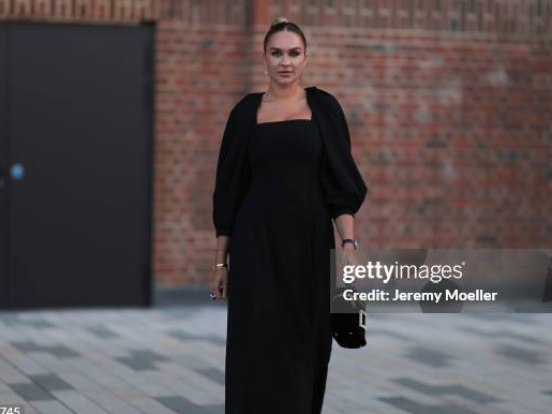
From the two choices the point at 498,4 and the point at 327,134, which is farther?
the point at 498,4

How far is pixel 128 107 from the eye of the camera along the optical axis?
12.7 metres

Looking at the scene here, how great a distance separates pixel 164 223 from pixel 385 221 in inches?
87.2

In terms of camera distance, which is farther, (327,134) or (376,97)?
(376,97)

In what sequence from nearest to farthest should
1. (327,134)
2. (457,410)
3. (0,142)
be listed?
(327,134), (457,410), (0,142)

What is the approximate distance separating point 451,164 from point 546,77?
4.60 ft

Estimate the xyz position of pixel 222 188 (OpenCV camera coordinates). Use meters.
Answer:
(-0.24, -0.08, 5.82)

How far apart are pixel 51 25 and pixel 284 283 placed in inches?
285

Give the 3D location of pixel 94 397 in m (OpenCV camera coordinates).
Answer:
(-1.11, 1.17, 8.11)

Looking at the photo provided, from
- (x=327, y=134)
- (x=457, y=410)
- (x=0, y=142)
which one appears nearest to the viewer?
(x=327, y=134)

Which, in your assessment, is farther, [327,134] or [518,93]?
[518,93]

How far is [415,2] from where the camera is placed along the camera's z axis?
1331 centimetres

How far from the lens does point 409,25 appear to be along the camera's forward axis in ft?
43.6

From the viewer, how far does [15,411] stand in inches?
298

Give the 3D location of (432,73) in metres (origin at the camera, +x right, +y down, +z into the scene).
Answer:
(1.58, -1.35, 13.35)

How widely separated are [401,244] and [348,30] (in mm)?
2197

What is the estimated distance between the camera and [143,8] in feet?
41.3

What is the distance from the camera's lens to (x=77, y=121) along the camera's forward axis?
12.5m

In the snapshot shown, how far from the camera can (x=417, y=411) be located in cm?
786

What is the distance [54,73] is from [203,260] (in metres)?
2.29

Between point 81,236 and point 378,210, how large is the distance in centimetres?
296

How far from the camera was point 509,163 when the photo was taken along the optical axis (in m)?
13.6

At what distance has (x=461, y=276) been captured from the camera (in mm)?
13991
